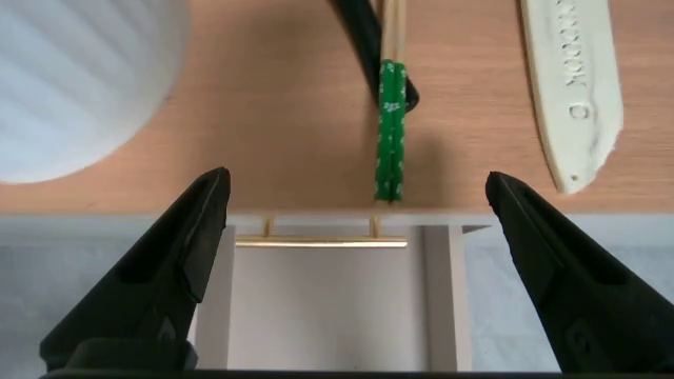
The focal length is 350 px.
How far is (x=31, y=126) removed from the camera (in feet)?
0.515

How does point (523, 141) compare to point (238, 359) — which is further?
point (238, 359)

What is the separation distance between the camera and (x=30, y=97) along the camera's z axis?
141 millimetres

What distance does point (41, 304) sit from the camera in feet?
3.227

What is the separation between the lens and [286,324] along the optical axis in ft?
1.838

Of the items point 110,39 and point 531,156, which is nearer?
point 110,39

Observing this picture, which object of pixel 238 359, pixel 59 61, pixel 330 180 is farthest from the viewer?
pixel 238 359

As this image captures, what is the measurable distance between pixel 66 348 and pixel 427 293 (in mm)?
573

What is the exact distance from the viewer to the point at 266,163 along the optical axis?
209 millimetres

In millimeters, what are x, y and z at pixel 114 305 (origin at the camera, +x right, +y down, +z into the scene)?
(-45, 24, 69)

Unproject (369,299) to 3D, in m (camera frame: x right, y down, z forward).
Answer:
(0.057, 0.185, 0.572)

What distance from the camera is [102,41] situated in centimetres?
14.0

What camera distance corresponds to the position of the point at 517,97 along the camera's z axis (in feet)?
0.727

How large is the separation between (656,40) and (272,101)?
0.268m

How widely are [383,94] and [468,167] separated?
6.9 cm

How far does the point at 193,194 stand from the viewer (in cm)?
10.6

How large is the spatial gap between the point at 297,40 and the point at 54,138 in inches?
5.87

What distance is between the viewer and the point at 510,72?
22.7 centimetres

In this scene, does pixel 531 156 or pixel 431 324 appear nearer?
pixel 531 156

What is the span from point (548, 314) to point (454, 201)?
0.390ft

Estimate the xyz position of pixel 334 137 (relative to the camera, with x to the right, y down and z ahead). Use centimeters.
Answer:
(0.0, -3.2, 21.4)

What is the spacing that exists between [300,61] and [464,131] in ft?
0.378

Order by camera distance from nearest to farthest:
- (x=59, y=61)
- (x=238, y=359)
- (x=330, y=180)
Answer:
(x=59, y=61) < (x=330, y=180) < (x=238, y=359)
